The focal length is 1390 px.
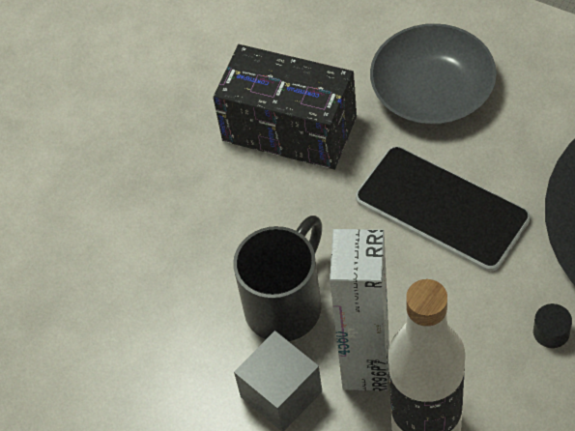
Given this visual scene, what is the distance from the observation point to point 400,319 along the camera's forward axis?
1259mm

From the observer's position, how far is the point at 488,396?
1211mm

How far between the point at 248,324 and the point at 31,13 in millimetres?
455

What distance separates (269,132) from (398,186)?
0.13m

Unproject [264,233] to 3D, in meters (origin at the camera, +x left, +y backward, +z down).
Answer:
(0.020, -1.225, 0.016)

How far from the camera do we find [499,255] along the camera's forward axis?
4.185 feet

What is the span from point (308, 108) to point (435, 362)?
1.109 feet

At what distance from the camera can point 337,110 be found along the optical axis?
4.261 feet

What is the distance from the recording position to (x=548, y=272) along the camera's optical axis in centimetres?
127.2

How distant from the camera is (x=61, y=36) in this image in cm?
146.9

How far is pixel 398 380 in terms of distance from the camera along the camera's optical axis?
42.54 inches

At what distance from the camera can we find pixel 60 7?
149.1cm

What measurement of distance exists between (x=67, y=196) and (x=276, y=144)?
0.21 m

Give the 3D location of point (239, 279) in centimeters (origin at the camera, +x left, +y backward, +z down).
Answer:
(4.2, -119.8, 5.5)

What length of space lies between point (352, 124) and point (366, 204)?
0.10m

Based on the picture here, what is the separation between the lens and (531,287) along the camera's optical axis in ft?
4.15

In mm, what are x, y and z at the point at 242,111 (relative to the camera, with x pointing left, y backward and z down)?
(43, -1321, -99)
